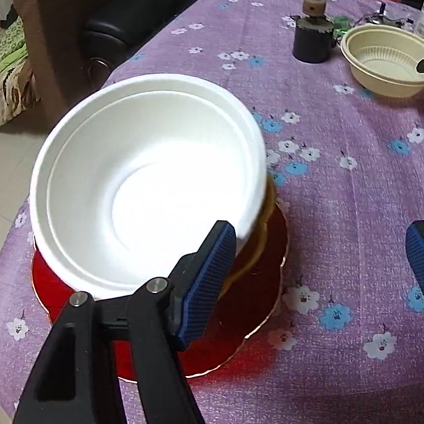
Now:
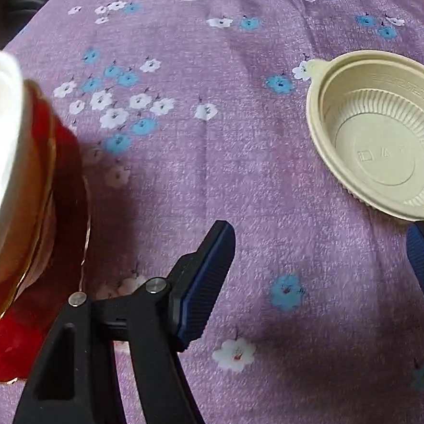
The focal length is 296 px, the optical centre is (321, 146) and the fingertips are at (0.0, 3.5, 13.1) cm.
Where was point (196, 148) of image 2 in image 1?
[345, 191]
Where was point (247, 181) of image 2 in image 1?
[387, 218]
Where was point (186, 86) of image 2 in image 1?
[328, 140]
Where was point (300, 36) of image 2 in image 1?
[410, 109]
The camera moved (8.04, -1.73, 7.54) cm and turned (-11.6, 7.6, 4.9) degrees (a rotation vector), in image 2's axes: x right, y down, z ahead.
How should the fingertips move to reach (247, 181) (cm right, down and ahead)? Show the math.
Same point in image 1: (387, 218)
Lens distortion: small
Corrected for the turn = (387, 218) rotated by (11.6, -7.6, -4.9) degrees = (349, 152)
Disparity in x = 349 - 247 = 102 px
Pixels from centre = 349 - 321 = 28 px
Depth = (focal length * move right - pixels from centre * move ahead) / disparity = (296 * 8.04 - 28 * 7.54) / 102 = (2379.84 - 211.12) / 102 = 2168.72 / 102 = 21.3 cm
Right of the camera ≈ -5.5 cm
Down from the camera ≈ 2.6 cm
Offset = (right, down, depth) - fingertips = (-5.5, 2.6, 21.3) - (0.0, 3.5, 13.1) = (-5.5, -0.9, 8.2) cm
Between the fingers? no
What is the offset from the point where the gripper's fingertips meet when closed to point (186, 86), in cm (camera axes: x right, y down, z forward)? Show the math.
Same point in image 1: (328, 140)
Lens distortion: too large to triangulate
Depth ≈ 23.8 cm
Right of the camera ≈ -11.9 cm
Down from the camera ≈ -5.4 cm
Offset = (right, down, depth) - fingertips = (-11.9, -5.4, 23.8) - (0.0, 3.5, 13.1) = (-11.9, -8.9, 10.7) cm
Between the fingers? no
